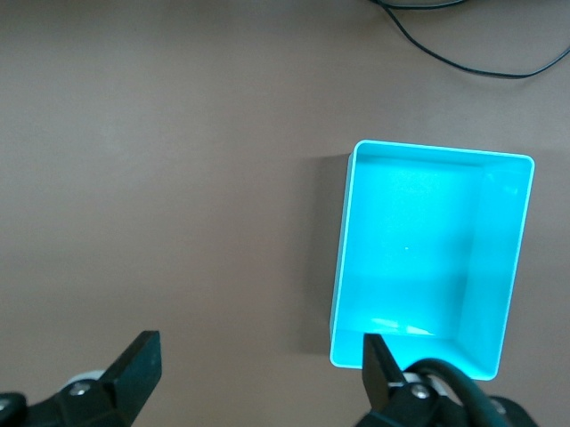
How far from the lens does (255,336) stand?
1.928 feet

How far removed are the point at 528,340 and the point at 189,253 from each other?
1.947 ft

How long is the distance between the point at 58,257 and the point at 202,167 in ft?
0.953

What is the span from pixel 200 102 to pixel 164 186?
0.478 feet

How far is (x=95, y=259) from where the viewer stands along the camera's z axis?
1.884 feet

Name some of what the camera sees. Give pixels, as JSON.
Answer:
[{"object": "cable", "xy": [450, 62]}]

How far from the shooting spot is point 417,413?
0.095 m

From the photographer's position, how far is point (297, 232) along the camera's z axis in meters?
0.565

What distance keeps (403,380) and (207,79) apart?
525mm

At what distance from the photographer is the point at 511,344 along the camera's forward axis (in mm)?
584

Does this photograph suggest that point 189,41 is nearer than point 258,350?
Yes

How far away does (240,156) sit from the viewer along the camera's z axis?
550 millimetres

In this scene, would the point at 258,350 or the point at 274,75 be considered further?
the point at 258,350

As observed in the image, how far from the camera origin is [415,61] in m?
0.529

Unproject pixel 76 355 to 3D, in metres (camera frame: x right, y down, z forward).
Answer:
(-0.369, 0.246, 0.596)

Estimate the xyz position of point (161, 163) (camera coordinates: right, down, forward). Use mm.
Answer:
(-202, -83, 553)

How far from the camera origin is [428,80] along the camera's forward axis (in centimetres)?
53.2
